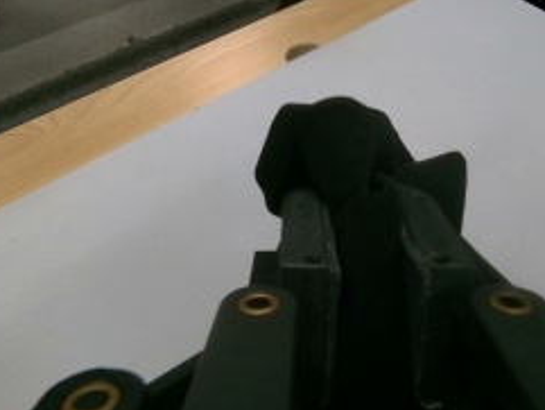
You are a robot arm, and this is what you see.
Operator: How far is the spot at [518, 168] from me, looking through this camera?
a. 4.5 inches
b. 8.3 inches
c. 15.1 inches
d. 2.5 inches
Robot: c
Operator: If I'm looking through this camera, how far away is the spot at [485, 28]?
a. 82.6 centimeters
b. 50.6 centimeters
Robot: b
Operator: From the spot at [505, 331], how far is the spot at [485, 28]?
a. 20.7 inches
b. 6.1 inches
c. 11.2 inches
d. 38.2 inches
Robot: a
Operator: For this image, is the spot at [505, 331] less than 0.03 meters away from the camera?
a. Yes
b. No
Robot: b
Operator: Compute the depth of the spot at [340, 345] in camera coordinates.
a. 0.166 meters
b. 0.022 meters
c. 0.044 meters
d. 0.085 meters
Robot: d
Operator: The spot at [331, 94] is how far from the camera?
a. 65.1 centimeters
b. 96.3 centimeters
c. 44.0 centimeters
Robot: c
